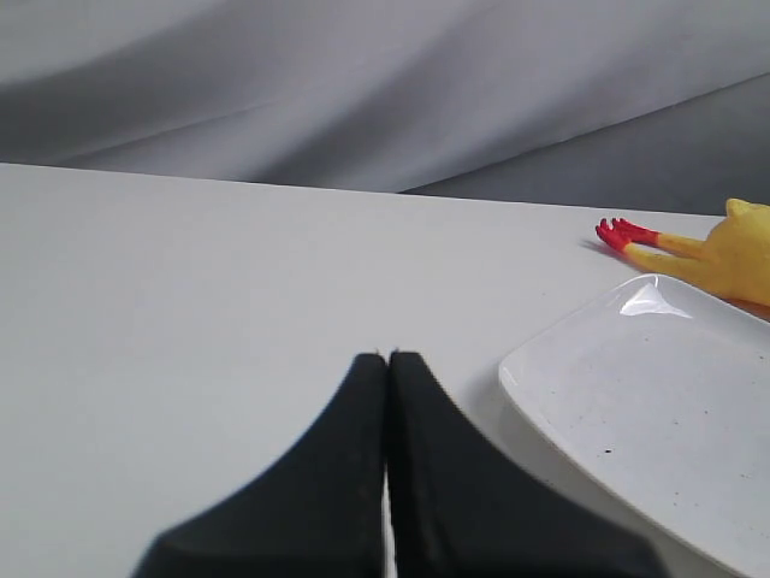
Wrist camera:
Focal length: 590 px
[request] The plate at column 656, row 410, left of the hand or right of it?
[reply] right
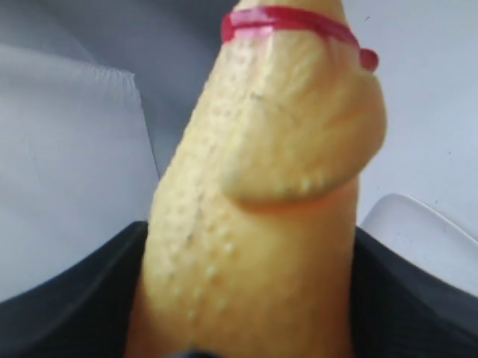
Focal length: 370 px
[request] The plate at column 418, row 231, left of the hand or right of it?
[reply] right
